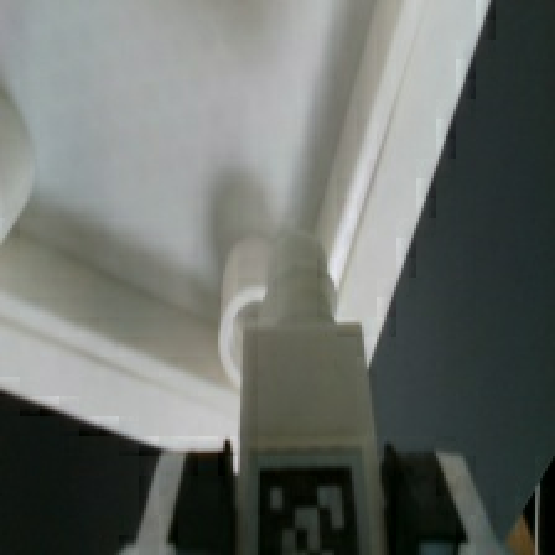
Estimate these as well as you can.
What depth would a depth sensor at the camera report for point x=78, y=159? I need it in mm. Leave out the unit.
157
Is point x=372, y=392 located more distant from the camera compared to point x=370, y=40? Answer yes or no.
yes
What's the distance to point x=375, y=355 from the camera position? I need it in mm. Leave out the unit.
203
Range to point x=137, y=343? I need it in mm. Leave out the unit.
159
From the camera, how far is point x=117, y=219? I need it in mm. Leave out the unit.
165
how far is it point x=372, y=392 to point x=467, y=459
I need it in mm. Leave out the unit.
67
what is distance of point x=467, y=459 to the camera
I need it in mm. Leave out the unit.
229
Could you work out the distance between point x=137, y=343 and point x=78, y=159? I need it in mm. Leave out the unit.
47
